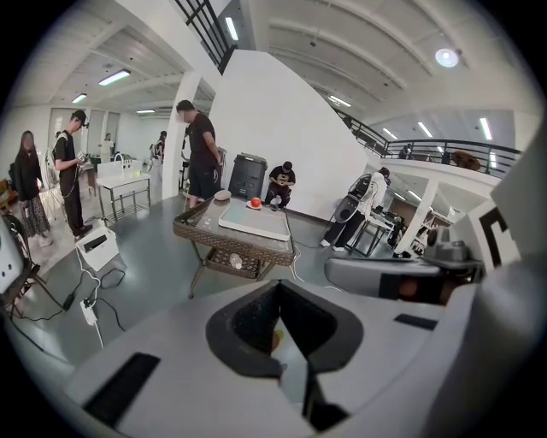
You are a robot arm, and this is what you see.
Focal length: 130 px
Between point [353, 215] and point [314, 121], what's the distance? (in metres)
2.177 m.
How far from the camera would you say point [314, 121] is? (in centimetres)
236.9 cm.
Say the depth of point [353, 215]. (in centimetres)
187.5 cm.
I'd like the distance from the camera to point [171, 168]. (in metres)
1.849 m.
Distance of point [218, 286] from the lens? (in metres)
1.007 m.
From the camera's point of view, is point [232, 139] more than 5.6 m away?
Nope.
